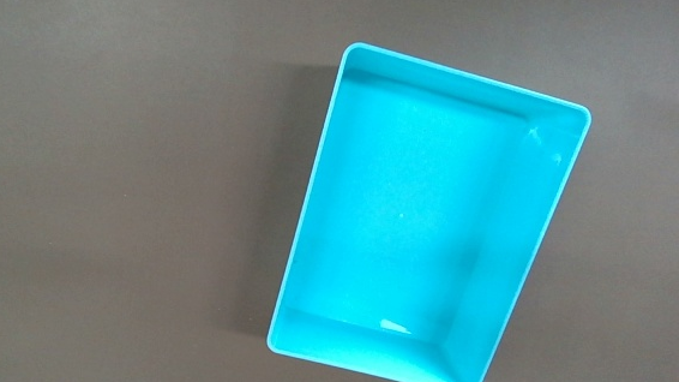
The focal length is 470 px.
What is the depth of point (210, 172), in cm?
54.5
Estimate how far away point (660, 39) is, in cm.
49.8
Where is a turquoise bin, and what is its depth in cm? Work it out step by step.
Location: (443, 165)
Edge pixels: (307, 194), (533, 258)
Apparent size = sqrt((533 - 307)**2 + (258 - 194)**2) = 235 px
Actual size ~ 25.2 cm
Depth = focal length * actual size / apparent size = 470 * 25.2 / 235 = 50.4 cm
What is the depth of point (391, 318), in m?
0.593
